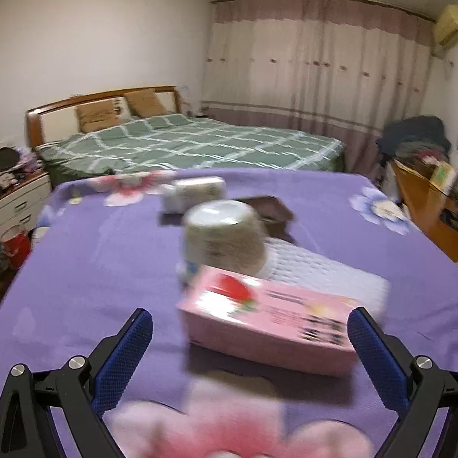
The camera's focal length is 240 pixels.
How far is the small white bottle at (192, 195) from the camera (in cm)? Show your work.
True span ≈ 8.5 cm
Endpoints: (162, 199), (224, 192)
Span in the image = √((224 - 162)² + (199 - 192)²) = 62 px
Distance from the camera = focal length · true span / span in the image = 240 · 8.5 / 62 = 32.9 cm
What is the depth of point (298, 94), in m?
2.556
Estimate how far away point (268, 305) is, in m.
0.157
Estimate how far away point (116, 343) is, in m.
0.077
